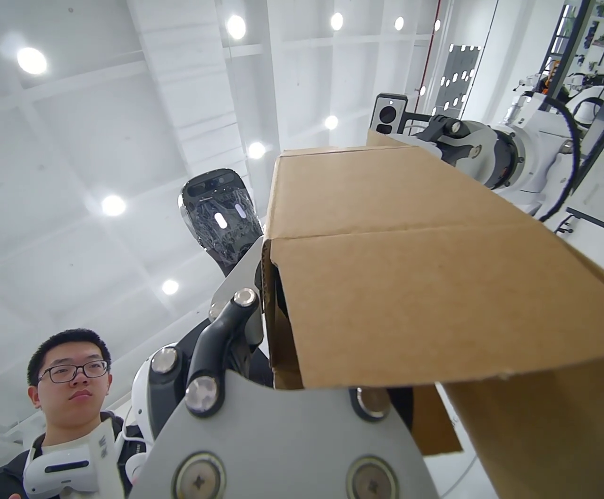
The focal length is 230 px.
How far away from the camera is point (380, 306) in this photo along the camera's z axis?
0.06 meters

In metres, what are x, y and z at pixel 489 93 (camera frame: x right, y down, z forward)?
(4.306, -3.234, 4.412)

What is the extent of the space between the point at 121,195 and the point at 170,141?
112.8 centimetres

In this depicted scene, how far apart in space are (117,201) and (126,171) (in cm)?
47.5

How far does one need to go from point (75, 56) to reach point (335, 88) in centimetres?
392.8

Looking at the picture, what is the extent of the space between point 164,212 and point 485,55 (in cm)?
719.1

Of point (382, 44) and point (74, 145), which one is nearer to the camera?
point (74, 145)

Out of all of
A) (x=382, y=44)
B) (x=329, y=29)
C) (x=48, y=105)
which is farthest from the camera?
(x=382, y=44)

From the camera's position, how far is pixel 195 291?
4603 millimetres

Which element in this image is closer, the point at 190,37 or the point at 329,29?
the point at 190,37

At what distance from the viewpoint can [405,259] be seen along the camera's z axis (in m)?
0.07

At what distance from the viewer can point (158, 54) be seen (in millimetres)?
2951

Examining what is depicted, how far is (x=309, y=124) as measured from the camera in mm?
4212

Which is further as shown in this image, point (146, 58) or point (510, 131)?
point (146, 58)

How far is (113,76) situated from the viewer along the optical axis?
2.88m

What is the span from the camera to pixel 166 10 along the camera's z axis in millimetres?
2792

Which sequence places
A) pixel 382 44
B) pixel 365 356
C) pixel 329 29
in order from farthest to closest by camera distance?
pixel 382 44, pixel 329 29, pixel 365 356

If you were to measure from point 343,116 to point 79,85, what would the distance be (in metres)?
4.18

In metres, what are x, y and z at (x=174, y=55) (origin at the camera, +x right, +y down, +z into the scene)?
(-1.624, -2.649, 3.052)

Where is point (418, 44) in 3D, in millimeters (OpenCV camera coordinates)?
(2937, -4522, 4739)

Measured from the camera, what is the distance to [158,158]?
11.595ft

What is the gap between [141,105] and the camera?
3176 millimetres

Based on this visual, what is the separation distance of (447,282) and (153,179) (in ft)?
14.14
